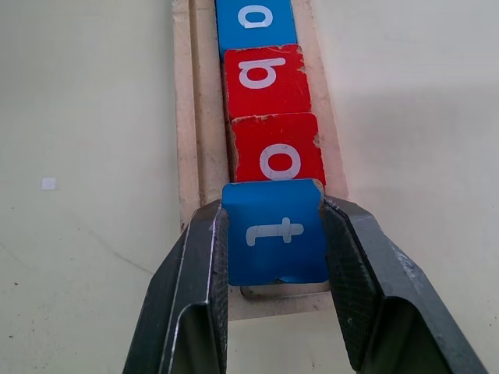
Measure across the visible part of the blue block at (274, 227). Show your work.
True size ≈ 3.1 cm
Edge pixels: (271, 181), (278, 282)
Size in the image = √((278 - 271)² + (282 - 181)²) = 101 px
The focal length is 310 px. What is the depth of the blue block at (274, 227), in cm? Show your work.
Distance from the camera = focal length · true size / size in the image = 310 · 3.1 / 101 = 9.5 cm
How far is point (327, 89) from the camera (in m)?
0.12
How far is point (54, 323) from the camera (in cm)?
10.2
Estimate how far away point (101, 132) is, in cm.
12.1
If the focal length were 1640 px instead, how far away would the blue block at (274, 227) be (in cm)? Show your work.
Distance from the camera = focal length · true size / size in the image = 1640 · 3.1 / 101 = 50.3 cm
